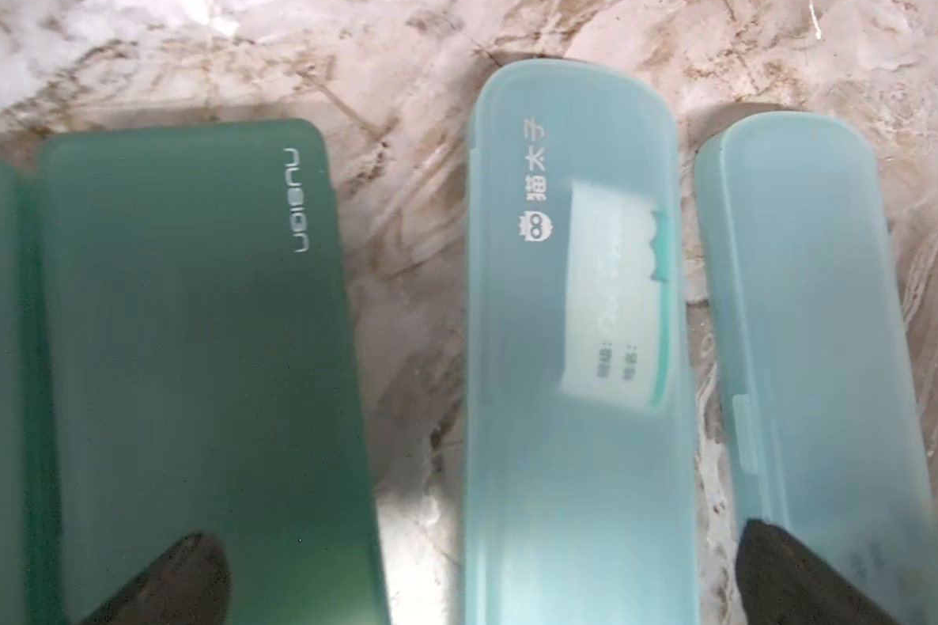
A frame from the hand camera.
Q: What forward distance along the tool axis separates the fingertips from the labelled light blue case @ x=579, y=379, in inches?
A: 2.7
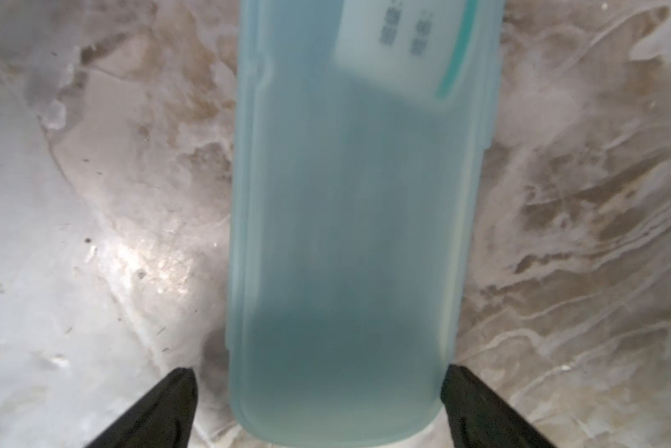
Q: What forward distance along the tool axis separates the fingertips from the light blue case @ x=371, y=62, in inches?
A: 1.7
